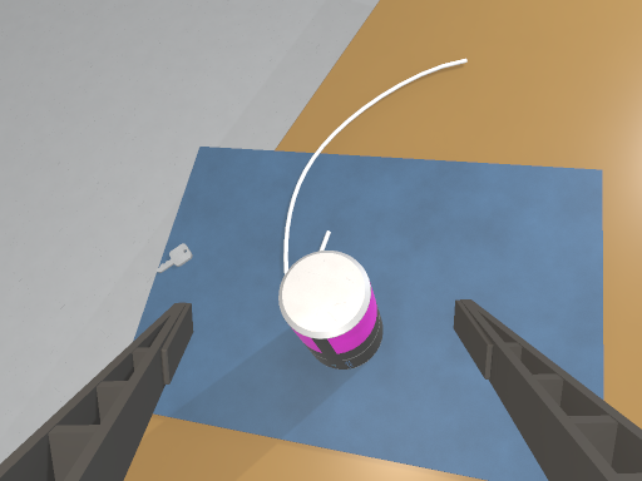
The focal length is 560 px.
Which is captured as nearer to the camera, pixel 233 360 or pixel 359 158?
pixel 233 360

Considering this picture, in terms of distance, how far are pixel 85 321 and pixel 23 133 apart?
2.662ft

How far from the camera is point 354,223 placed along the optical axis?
58.2cm

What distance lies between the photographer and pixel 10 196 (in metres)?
1.842

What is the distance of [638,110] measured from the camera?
579mm

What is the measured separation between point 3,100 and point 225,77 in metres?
0.863

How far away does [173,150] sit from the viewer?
1791 millimetres

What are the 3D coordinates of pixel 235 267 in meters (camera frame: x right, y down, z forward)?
(-0.090, 0.028, 0.586)

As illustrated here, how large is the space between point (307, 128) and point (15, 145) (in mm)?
1671

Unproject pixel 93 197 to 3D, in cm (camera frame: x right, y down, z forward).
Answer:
(-72.3, -13.7, 177.2)

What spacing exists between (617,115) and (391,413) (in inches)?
15.18

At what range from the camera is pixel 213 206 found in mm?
626

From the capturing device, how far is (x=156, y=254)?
5.349ft

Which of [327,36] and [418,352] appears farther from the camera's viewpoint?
[327,36]

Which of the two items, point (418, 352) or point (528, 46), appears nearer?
point (418, 352)

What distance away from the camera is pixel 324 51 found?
72.96 inches

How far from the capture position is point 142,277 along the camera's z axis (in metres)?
1.606
